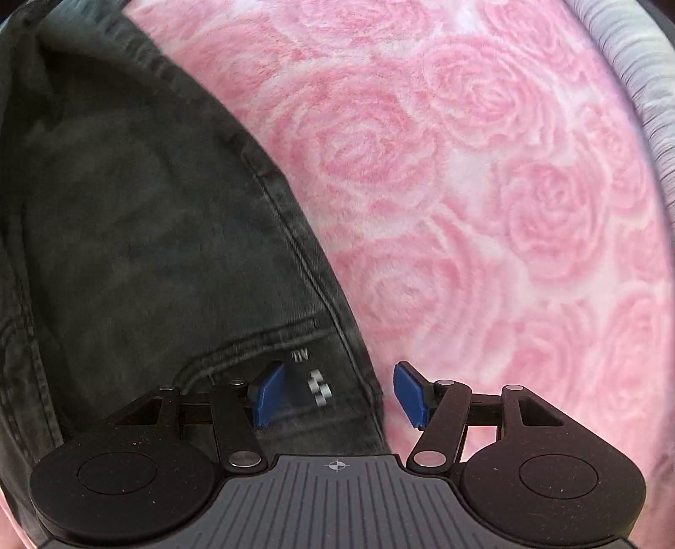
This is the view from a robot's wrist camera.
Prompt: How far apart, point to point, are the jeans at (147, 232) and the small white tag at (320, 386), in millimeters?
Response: 120 mm

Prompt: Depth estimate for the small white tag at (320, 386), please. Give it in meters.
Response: 0.152 m

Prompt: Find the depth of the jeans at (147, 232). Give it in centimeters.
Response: 14.3 cm

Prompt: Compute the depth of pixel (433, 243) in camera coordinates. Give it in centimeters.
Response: 16.2 cm

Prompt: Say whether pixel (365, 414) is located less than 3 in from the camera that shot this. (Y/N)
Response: N

